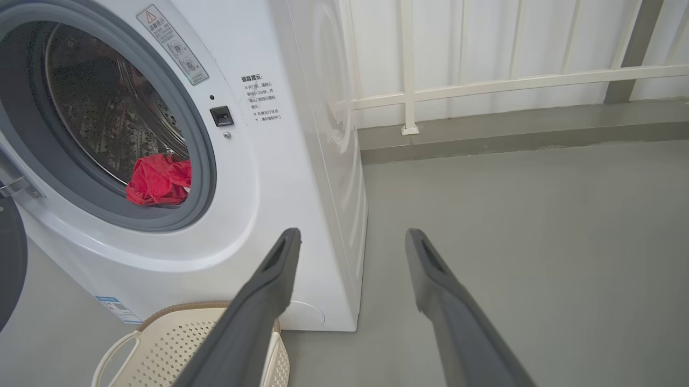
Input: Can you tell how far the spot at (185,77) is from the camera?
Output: 0.285 m
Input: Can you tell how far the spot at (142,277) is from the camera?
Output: 0.490 m
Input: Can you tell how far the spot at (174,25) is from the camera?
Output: 0.256 m
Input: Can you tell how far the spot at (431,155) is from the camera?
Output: 1.025 m
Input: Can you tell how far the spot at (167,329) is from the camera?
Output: 0.497 m
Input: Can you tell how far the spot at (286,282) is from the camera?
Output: 0.084 m
